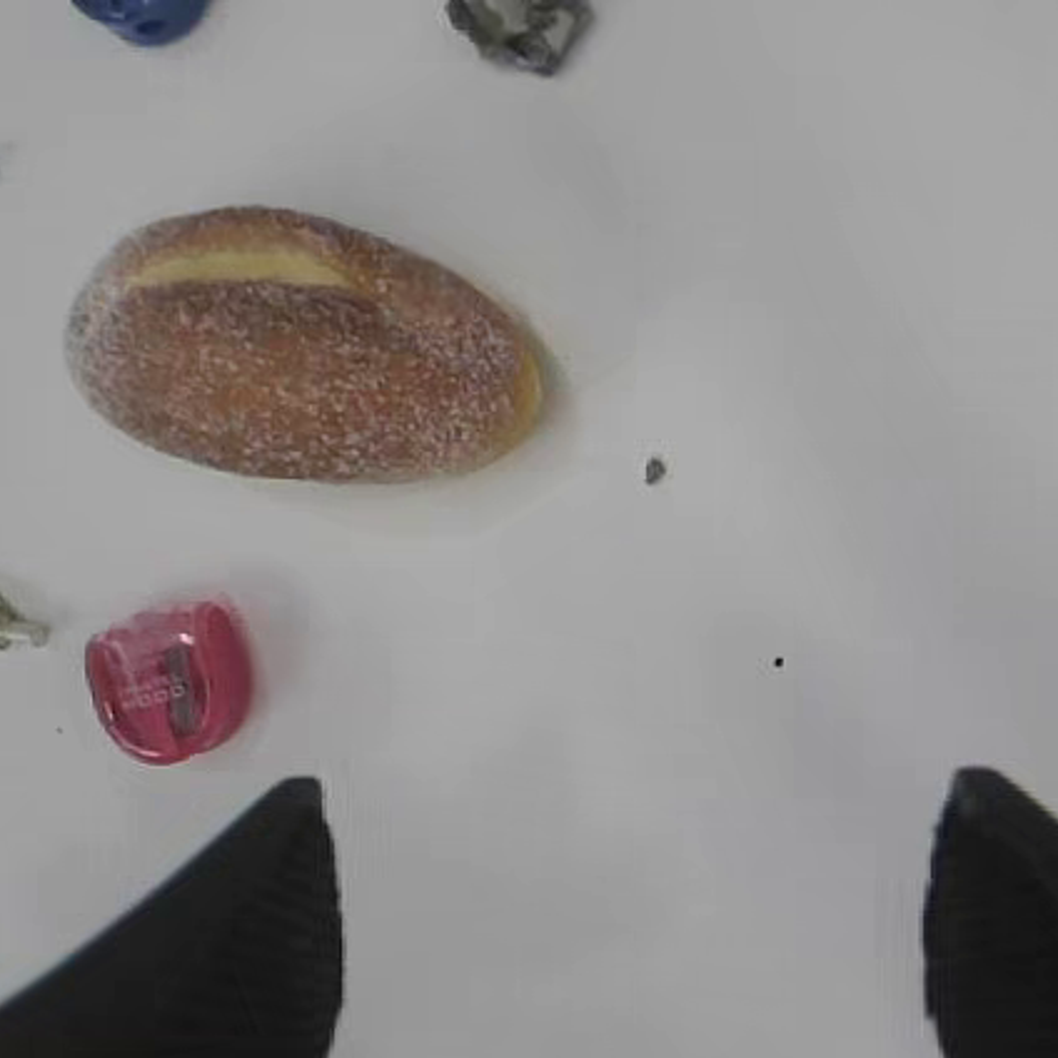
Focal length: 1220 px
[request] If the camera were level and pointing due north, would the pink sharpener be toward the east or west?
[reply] West
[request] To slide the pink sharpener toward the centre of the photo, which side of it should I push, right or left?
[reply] Left
